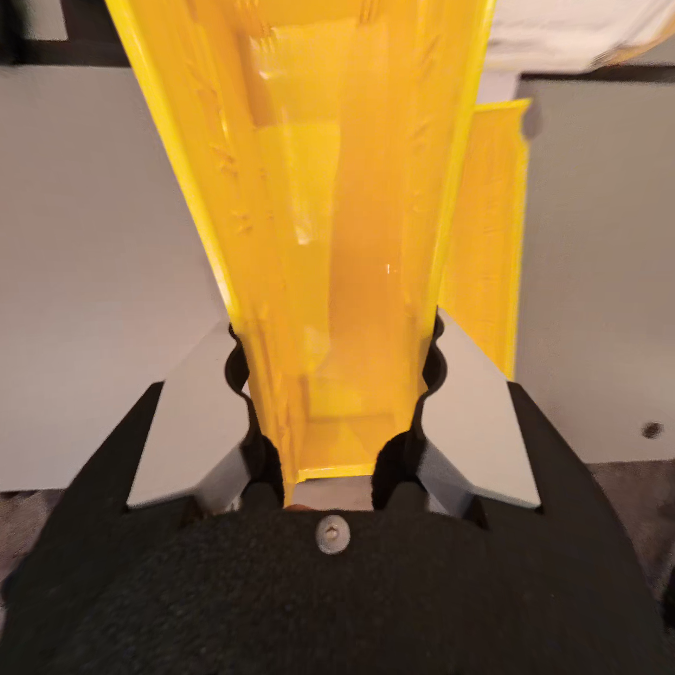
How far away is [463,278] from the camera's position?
346 mm

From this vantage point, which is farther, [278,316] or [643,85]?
[643,85]

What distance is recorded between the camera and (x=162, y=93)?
0.270 feet

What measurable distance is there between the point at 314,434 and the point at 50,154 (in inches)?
18.46

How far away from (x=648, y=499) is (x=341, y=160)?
2.094m

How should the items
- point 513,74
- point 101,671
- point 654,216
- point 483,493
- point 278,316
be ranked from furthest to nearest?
1. point 654,216
2. point 513,74
3. point 278,316
4. point 483,493
5. point 101,671

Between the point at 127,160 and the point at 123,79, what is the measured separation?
0.087 metres

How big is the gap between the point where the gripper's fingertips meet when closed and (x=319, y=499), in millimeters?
524

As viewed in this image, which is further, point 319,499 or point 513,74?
point 319,499

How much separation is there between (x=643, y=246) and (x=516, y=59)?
36.7cm

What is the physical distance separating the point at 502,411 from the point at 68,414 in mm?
587

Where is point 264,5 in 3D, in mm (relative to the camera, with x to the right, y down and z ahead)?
(-34, -157, 133)

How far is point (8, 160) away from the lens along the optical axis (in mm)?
349

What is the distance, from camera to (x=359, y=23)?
14.6cm

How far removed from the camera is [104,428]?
1.451 ft

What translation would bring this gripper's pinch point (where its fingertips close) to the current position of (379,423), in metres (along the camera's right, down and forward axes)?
(0.037, 0.089, 0.094)

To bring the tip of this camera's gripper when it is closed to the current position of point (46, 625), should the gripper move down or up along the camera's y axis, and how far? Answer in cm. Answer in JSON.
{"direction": "down", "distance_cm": 5.8}

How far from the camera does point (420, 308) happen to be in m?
0.123

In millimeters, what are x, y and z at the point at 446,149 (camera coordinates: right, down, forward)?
(38, -65, 98)

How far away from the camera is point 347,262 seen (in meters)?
0.205

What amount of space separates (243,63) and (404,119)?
9.1cm

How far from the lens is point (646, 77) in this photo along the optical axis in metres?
0.367

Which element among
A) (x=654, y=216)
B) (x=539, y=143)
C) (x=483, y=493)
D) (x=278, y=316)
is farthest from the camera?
(x=654, y=216)

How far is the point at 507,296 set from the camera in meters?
0.276

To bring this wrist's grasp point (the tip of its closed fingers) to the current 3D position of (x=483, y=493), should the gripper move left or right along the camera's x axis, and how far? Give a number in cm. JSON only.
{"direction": "right", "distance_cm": 3.1}

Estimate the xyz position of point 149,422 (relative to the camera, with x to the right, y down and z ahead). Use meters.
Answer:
(-0.050, 0.022, 0.075)

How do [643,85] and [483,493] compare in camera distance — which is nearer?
[483,493]
